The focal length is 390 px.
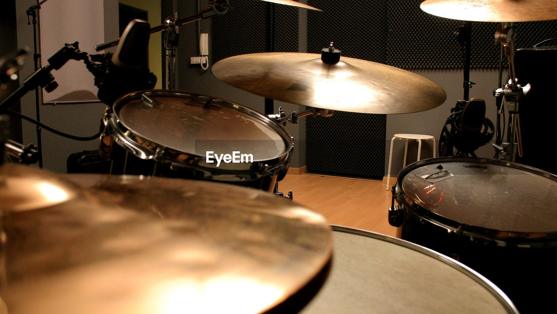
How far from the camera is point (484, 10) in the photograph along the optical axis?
135 centimetres

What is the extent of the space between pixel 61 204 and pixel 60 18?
3.76m

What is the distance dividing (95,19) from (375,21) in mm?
2902

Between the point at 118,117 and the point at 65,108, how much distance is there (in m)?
3.18

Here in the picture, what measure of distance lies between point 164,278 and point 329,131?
15.1 ft

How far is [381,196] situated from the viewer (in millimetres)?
3830

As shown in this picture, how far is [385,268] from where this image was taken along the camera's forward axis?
0.73 metres

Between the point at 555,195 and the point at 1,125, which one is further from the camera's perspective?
the point at 555,195

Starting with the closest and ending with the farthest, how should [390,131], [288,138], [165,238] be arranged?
[165,238] → [288,138] → [390,131]

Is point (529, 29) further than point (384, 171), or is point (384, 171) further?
point (384, 171)

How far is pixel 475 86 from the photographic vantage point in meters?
3.91

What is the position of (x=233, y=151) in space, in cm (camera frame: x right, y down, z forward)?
(-11, -1, 93)

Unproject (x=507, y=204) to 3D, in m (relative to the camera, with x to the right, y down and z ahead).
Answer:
(0.59, 0.12, 1.00)

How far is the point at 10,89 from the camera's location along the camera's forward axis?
0.74ft

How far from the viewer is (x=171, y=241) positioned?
26 centimetres

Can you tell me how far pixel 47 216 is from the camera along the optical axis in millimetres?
277

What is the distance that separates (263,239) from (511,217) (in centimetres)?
88

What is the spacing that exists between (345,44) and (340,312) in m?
4.21

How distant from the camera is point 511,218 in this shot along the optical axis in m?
0.92

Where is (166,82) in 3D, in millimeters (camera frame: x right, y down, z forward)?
(-455, -300, 1562)

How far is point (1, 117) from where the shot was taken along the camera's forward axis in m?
0.22

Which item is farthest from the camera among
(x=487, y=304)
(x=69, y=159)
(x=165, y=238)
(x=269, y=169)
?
(x=69, y=159)
